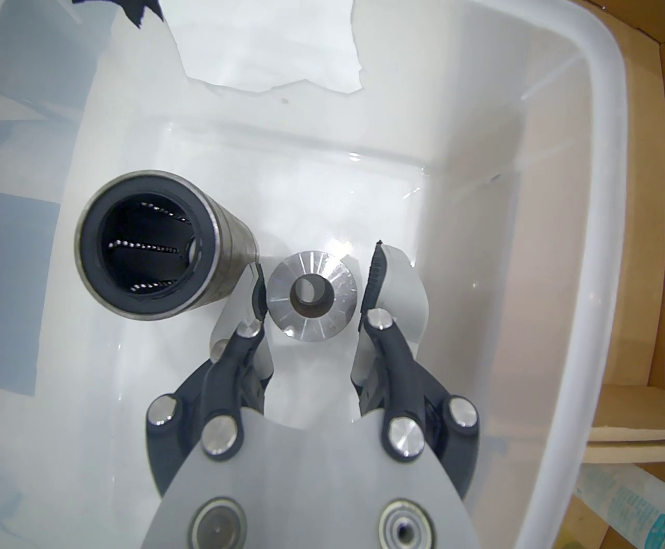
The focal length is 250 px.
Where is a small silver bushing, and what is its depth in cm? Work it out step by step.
Pixel: (333, 292)
Endpoints: (302, 252), (321, 341)
Size in pixels = √((321 − 302)² + (341 − 252)²) = 91 px
True size ≈ 3.8 cm
Distance = focal length × true size / size in pixels = 250 × 3.8 / 91 = 10.4 cm
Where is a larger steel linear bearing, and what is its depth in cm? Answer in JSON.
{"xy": [155, 251], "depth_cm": 11.0}
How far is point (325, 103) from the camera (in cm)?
12.0
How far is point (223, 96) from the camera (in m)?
0.126
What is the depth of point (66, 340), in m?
0.145
